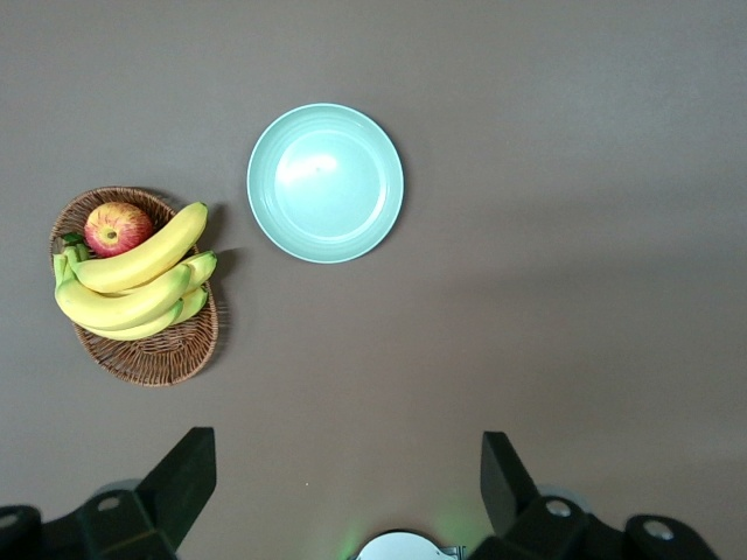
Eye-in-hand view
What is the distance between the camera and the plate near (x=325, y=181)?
58.8 centimeters

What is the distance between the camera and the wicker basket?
64.7 centimeters

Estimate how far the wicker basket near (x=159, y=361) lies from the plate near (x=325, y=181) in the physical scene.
35.1 centimeters

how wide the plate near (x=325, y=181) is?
19.7 centimeters

